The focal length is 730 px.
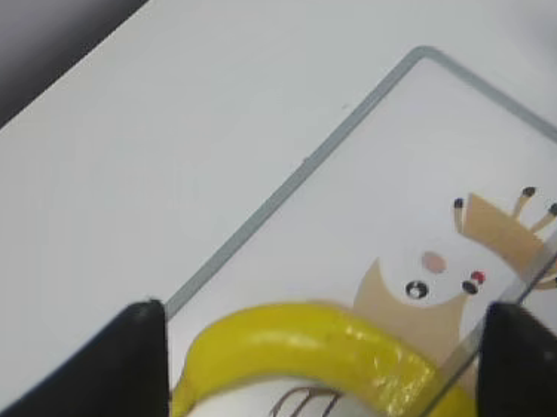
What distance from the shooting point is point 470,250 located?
0.369 m

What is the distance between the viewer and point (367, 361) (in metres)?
0.336

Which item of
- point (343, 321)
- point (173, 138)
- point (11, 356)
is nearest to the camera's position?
point (343, 321)

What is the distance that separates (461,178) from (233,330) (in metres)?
0.143

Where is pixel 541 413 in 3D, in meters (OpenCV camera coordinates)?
(0.033, 0.026, 0.093)

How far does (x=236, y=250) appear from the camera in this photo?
0.381m

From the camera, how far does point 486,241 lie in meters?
0.370

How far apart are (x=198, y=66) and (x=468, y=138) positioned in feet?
0.523

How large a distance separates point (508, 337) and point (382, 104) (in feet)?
1.007

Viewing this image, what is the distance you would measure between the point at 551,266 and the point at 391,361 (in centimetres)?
9.8

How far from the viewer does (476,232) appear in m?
0.372

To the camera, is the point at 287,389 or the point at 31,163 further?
the point at 31,163

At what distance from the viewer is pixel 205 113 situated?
411 mm

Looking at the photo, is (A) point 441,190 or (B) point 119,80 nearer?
(A) point 441,190

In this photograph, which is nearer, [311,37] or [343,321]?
[343,321]

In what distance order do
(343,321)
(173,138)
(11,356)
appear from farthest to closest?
1. (173,138)
2. (11,356)
3. (343,321)

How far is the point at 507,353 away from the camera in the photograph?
0.105 m

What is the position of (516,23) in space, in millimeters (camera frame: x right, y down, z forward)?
(137, -107, 412)

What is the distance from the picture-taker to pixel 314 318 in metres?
0.349

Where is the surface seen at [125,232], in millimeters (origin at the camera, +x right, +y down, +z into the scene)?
(-81, 12, 393)

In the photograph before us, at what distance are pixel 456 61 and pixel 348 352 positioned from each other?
17.9 cm

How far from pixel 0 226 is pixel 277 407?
0.177m

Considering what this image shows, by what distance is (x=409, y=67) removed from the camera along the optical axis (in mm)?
408
